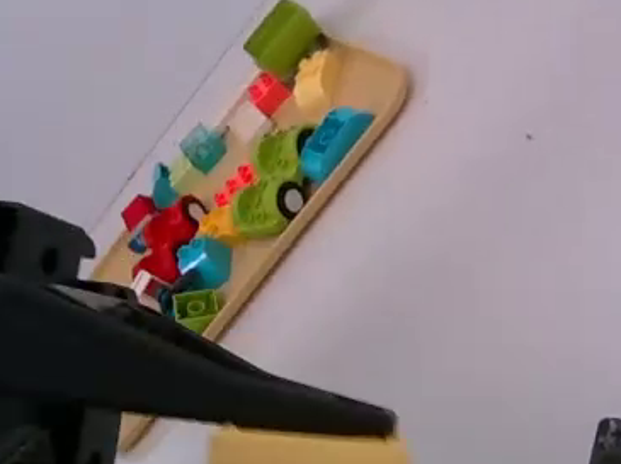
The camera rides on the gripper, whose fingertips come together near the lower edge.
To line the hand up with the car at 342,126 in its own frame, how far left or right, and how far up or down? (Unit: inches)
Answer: right by 0.7 / down by 3.1
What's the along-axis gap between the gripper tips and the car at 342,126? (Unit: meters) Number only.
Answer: 0.391
